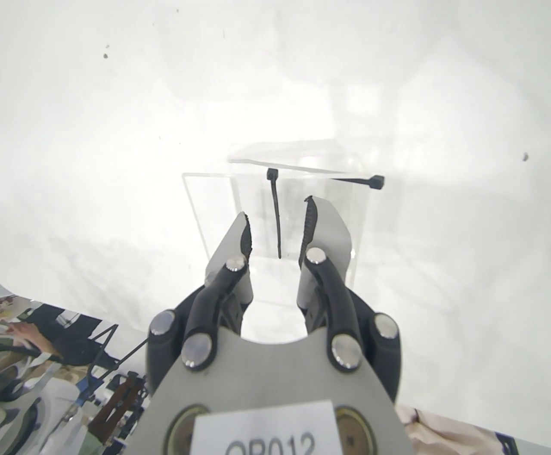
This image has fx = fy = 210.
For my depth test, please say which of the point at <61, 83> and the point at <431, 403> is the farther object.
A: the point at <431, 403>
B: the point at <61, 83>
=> A: the point at <431, 403>
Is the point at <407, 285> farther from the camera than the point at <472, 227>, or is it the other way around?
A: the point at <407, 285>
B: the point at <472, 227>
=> A: the point at <407, 285>
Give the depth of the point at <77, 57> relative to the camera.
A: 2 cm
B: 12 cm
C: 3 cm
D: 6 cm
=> B: 12 cm
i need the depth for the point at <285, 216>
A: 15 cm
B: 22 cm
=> A: 15 cm
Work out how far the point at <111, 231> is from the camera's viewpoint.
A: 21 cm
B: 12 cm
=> A: 21 cm
